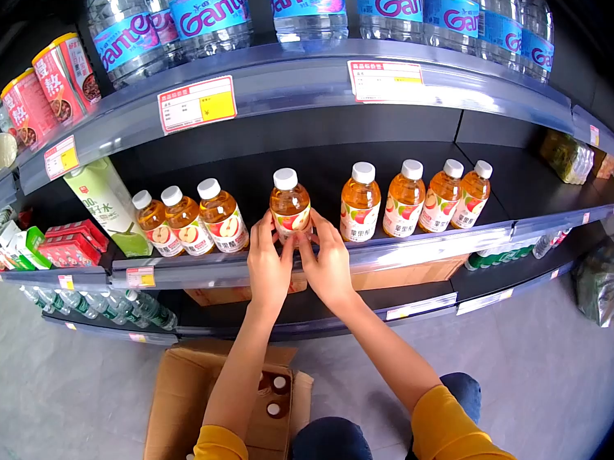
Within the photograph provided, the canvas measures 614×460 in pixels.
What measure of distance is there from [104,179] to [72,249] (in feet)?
0.739

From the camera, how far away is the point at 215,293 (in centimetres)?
65.6

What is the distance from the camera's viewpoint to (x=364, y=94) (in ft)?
0.635

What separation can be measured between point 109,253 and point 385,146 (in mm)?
720

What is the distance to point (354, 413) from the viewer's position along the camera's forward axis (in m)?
0.620

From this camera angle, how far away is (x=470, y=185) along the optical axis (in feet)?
1.221

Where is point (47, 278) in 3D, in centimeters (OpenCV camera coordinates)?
(-95.0, 18.1, 54.0)

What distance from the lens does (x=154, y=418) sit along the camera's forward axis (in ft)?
1.209

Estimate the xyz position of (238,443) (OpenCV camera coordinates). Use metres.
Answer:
(-0.075, 0.267, 0.222)

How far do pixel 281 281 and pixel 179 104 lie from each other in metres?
0.253

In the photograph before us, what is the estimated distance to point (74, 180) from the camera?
26.1cm

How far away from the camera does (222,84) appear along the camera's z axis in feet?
0.596

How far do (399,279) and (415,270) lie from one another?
0.055m

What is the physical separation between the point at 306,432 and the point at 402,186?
44.9cm

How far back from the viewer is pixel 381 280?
685 millimetres

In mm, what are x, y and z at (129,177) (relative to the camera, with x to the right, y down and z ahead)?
(-514, -160, 593)

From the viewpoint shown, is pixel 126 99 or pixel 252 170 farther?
pixel 252 170

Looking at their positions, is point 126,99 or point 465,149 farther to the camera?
point 465,149

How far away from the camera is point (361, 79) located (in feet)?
0.614

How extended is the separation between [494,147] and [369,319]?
23.40 inches
